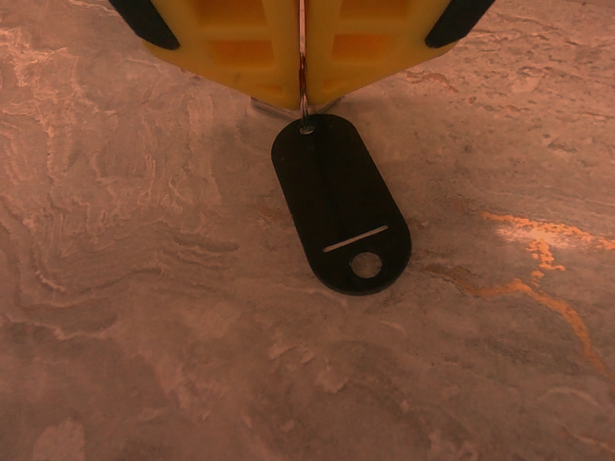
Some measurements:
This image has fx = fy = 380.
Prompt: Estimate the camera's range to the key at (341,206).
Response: about 8.2 cm

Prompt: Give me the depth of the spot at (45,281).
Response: about 9.2 cm

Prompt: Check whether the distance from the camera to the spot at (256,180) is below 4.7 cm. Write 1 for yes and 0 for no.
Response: 0

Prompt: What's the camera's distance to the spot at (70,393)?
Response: about 7.7 cm

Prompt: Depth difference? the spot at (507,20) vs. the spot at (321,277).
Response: about 2.6 cm

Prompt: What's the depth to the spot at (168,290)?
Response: about 8.4 cm

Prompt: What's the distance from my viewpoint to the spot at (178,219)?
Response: about 9.2 cm

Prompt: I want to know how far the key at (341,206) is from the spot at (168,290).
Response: about 4.3 cm

